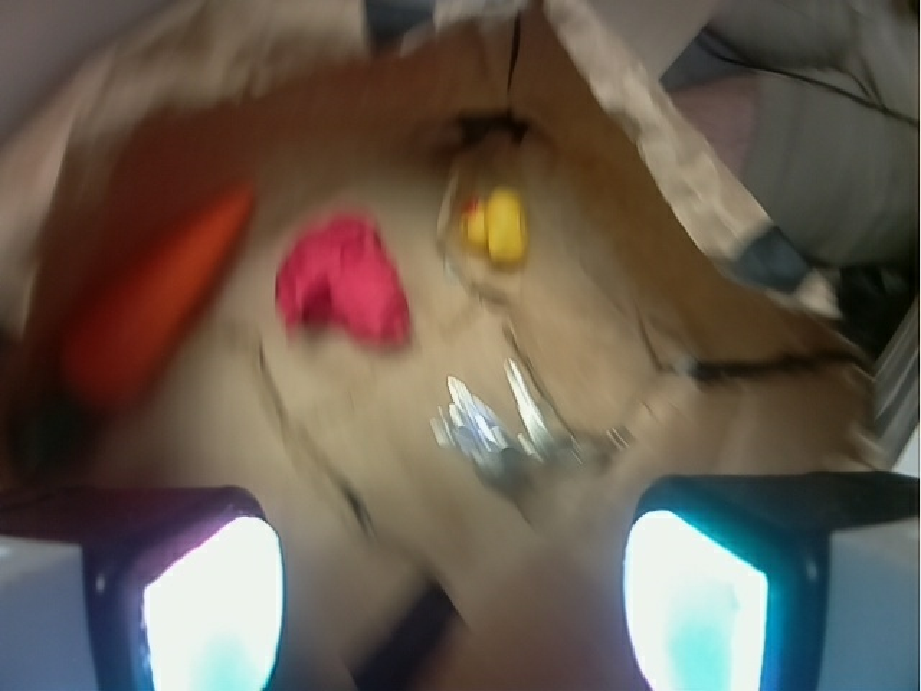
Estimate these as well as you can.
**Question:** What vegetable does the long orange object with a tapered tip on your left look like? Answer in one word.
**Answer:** Carrot

**Question:** How far do you reckon the red crumpled scrap at pixel x=343, y=281 is from the orange carrot at pixel x=144, y=310?
**Answer:** 7.6 centimetres.

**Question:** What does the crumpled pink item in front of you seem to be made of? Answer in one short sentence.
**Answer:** It seems to be made of soft cloth.

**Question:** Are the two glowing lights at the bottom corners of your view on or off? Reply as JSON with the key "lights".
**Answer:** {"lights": "on"}

